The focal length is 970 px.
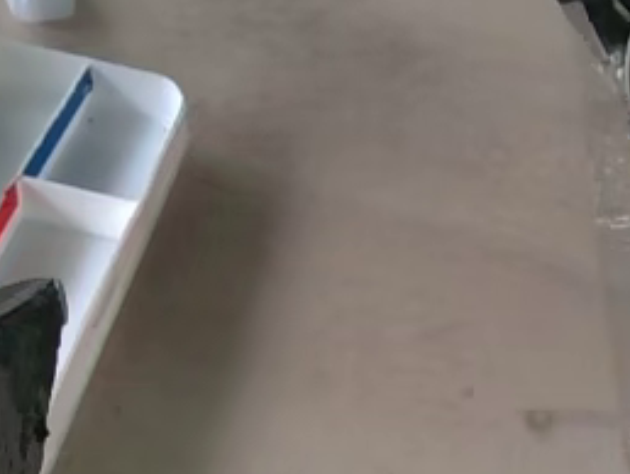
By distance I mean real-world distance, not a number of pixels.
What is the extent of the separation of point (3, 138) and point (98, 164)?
3.1cm

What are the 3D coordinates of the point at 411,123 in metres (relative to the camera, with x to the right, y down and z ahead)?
(0.036, -0.042, 0.356)

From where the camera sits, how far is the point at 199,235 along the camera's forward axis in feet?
0.959

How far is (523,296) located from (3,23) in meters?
0.205

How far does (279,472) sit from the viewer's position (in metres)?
0.240

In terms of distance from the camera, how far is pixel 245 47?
1.204 ft

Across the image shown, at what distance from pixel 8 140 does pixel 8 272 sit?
54mm

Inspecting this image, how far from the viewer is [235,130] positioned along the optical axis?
33.2cm

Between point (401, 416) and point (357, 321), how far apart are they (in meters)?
0.034

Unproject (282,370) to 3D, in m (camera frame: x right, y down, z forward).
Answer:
(-0.009, 0.037, 0.263)

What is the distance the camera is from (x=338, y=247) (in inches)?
11.89

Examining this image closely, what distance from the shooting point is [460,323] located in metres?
0.290

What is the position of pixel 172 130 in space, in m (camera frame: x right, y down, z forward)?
(-0.043, -0.032, 0.292)

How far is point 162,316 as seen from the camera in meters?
0.267

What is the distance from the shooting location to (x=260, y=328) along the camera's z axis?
27.2 centimetres

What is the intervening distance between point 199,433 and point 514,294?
4.56 inches

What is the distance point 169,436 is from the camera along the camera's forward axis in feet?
0.786
